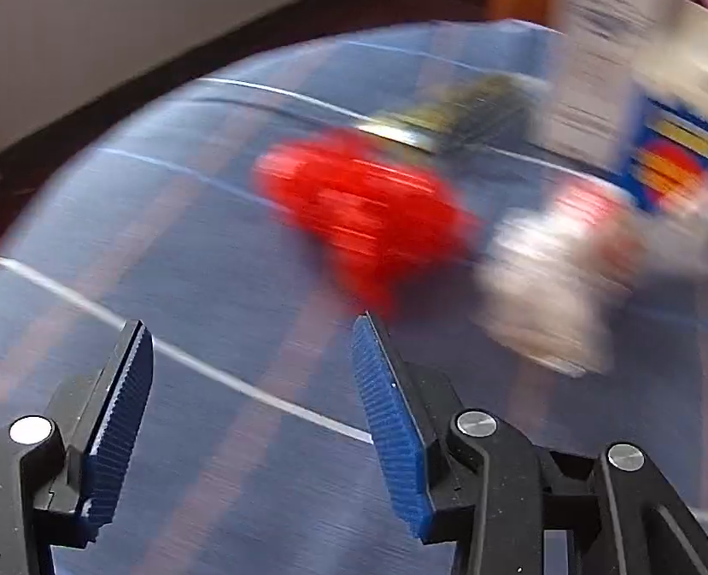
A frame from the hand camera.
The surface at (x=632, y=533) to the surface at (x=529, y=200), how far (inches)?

8.8

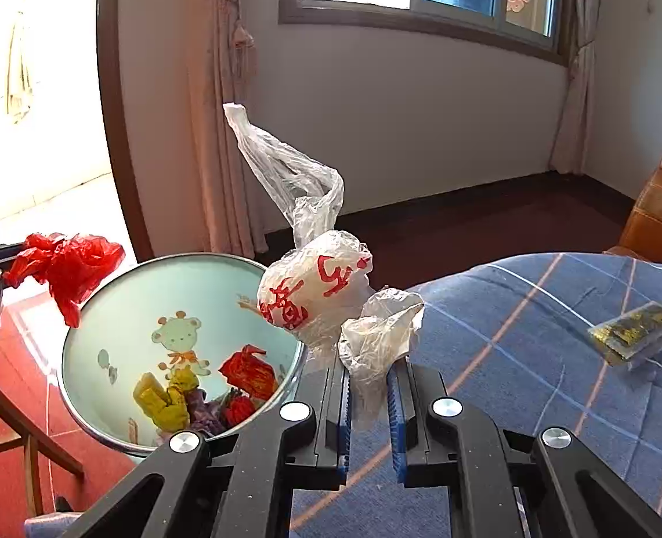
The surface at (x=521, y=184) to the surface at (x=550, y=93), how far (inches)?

24.8

